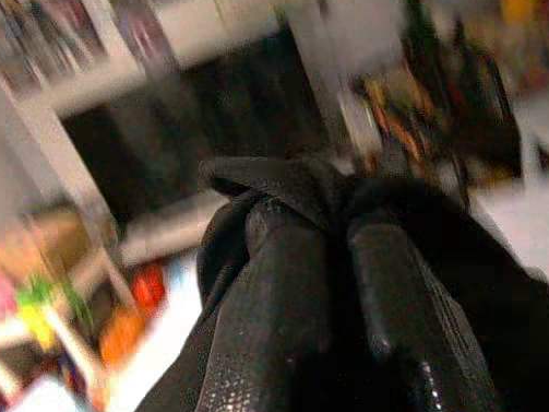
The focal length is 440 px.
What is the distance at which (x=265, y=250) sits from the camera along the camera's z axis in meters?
0.074

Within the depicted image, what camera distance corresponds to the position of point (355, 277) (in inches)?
2.85

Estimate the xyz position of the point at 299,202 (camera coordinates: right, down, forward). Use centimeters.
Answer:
(0.5, -0.1, 9.1)

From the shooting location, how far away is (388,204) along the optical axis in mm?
93

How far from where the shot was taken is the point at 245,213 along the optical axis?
10.3 centimetres

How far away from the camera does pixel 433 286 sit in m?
0.068

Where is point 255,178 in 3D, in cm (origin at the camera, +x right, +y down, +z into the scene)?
(-0.4, -0.6, 10.2)

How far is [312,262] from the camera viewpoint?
7.0 cm

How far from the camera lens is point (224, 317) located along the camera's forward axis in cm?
6.6

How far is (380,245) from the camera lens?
0.239 feet

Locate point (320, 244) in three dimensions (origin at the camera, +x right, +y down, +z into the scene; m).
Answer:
(0.008, 0.007, 0.077)

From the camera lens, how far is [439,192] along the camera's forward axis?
115mm
